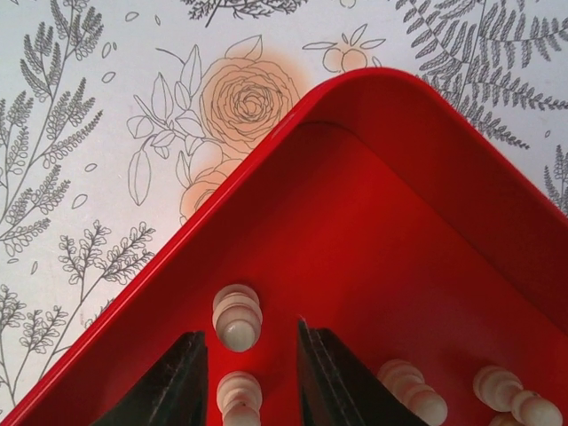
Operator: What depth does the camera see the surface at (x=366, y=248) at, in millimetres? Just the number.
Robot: 146
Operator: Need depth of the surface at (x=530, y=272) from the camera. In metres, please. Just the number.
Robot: 0.133
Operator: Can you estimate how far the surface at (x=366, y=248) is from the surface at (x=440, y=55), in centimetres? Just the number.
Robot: 8.3
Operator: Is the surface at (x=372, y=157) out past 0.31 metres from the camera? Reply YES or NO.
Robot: NO.
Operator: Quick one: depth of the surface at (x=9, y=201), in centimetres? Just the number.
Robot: 13.1
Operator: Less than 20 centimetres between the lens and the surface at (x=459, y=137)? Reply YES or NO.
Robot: YES.
